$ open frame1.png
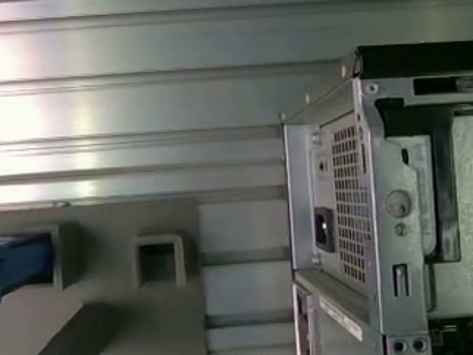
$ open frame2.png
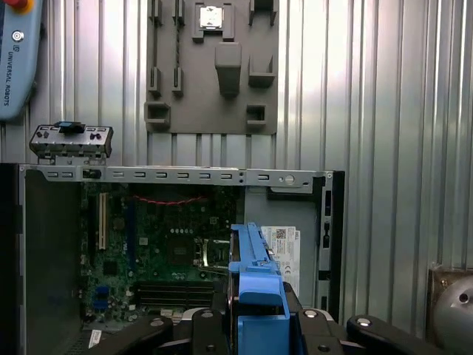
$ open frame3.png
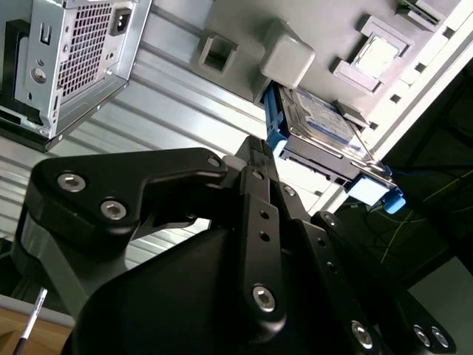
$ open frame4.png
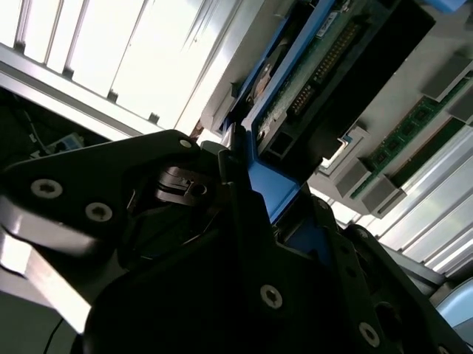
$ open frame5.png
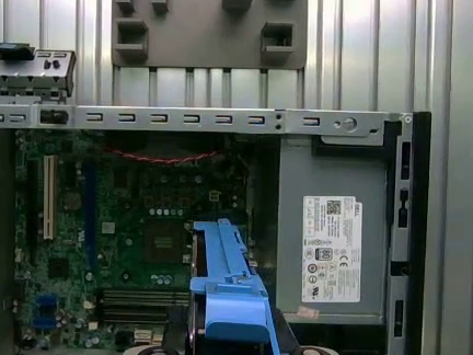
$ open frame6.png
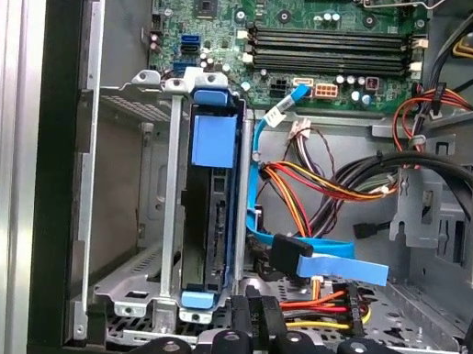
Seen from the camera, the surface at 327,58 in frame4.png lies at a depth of 11.3 cm.
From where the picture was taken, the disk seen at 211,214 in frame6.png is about 19.7 cm away.
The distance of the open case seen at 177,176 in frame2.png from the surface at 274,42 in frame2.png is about 29.6 cm.
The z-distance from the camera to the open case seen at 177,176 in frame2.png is 29.9 cm.
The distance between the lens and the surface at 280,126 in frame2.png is 47.1 cm.
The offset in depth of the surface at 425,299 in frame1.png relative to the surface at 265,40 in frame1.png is -17.3 cm.
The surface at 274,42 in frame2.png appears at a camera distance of 46.2 cm.
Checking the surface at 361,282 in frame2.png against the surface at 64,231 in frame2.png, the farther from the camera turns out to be the surface at 361,282 in frame2.png.
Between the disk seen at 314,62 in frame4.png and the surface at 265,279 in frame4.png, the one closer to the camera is the surface at 265,279 in frame4.png.
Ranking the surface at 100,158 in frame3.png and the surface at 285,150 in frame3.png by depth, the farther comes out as the surface at 285,150 in frame3.png.
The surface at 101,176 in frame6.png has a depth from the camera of 25.1 cm.
